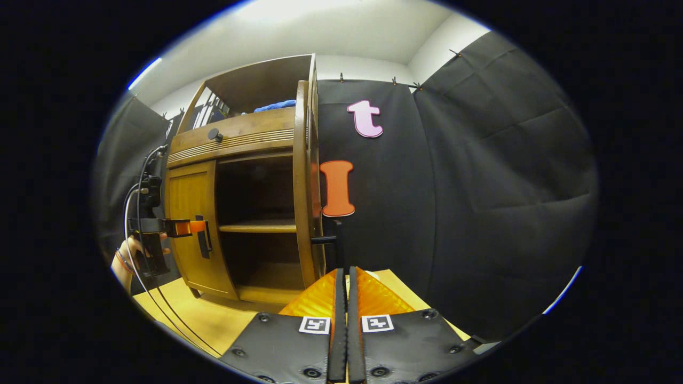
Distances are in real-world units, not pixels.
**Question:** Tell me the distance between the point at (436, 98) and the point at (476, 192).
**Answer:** roughly 74.1 centimetres

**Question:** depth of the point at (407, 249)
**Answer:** roughly 92.0 centimetres

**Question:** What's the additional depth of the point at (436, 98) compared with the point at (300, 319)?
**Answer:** roughly 77.8 centimetres

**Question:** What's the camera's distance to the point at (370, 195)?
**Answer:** roughly 93.6 centimetres

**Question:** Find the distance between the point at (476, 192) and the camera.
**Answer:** roughly 64.6 centimetres

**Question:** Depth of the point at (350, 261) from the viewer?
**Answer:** roughly 93.7 centimetres

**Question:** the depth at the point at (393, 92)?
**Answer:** roughly 99.8 centimetres

